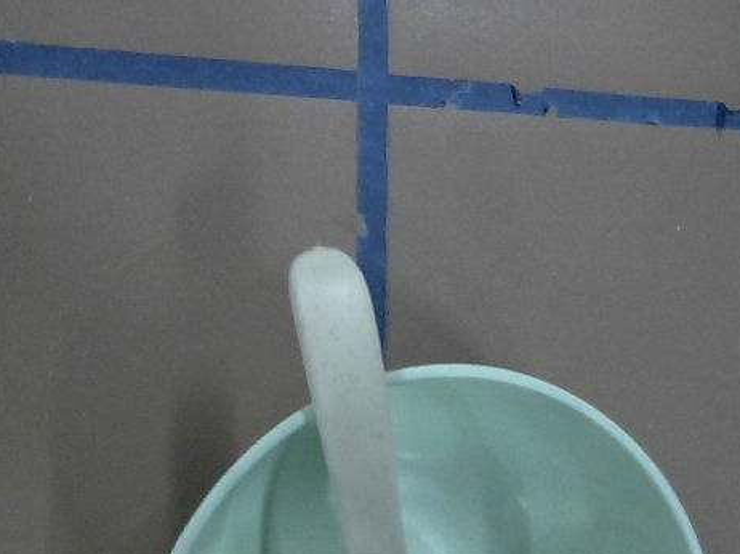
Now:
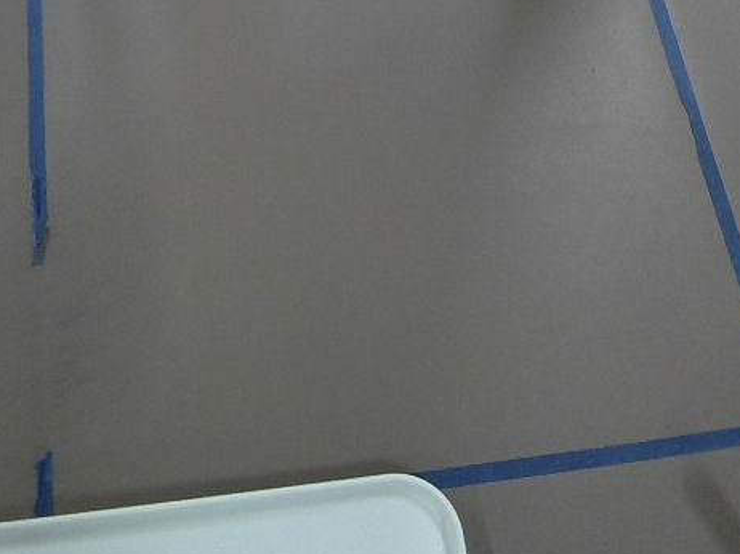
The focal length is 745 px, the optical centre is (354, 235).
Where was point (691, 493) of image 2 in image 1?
[162, 150]
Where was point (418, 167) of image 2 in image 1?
out of view
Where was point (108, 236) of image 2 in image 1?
out of view
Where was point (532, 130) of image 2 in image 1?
out of view
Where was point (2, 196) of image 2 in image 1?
out of view
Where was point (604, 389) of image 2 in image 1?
out of view
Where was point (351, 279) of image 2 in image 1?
out of view
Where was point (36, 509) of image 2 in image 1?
out of view
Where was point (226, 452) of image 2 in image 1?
out of view
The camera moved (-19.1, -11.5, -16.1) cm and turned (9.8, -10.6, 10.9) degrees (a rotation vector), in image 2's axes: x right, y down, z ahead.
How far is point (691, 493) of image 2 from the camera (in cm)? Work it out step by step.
In image 1: (162, 150)
Lens distortion: small
Without the rotation = (162, 150) rotated by (-9.8, 10.6, -10.9) degrees = (303, 302)
Shift in x = 303 − 691 = -388 px
Pixels from centre = 303 − 354 = -51 px
Depth = (focal length × move right − pixels from centre × move ahead) / shift = (745 × (-19.1) − (-51) × (-16.1)) / (-388) = (-14229.5 − 821.1) / (-388) = -15050.6 / (-388) = 38.8 cm
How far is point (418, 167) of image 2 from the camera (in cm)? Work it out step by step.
In image 1: out of view, so can't triangulate
Estimated depth ≈ 44.3 cm
